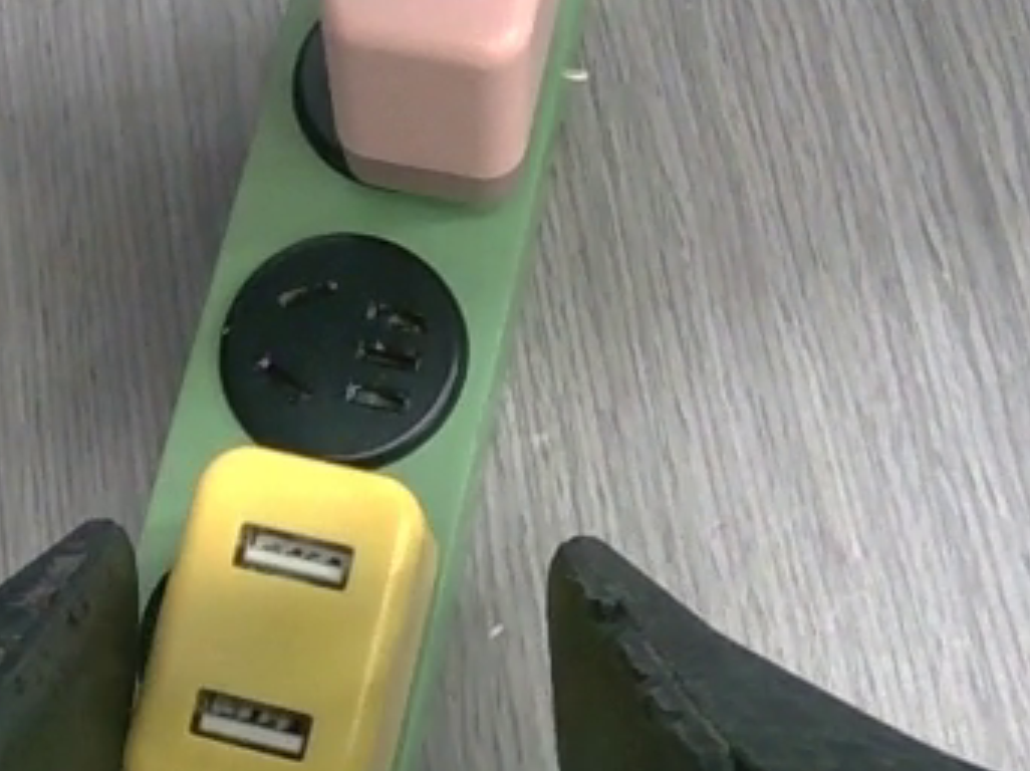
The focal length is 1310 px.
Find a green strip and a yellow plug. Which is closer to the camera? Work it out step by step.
Green strip: pixel (302, 200), depth ≈ 19.9 cm
Yellow plug: pixel (269, 724), depth ≈ 13.6 cm
Comparison: 13.6 < 19.9
Closer to the camera: yellow plug
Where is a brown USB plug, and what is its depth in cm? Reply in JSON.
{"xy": [438, 16], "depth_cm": 15.3}
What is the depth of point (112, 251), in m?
0.233
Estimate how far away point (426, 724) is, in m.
0.205
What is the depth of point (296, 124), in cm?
20.3
